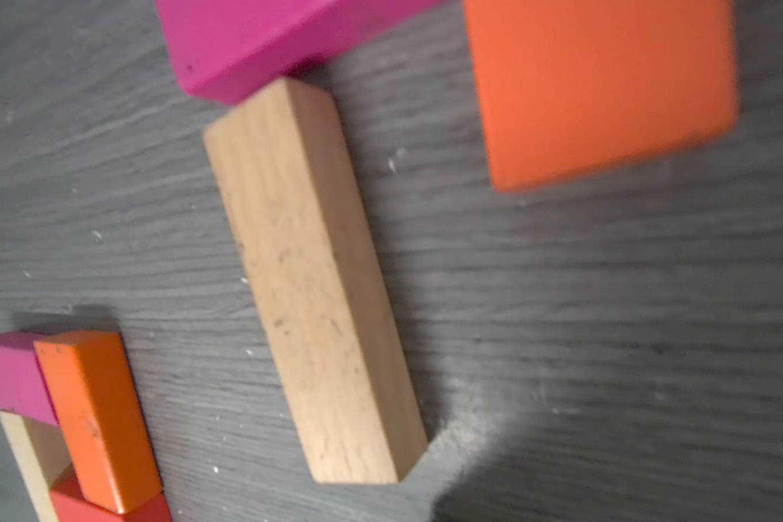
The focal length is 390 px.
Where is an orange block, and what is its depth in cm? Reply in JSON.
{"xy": [84, 363], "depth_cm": 12.7}
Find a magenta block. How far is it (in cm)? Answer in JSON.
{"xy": [3, 354], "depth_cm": 14.9}
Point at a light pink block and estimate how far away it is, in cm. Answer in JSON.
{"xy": [254, 25], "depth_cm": 6.6}
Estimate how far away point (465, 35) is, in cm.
6.5
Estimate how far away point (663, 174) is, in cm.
5.9
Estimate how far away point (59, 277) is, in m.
0.145
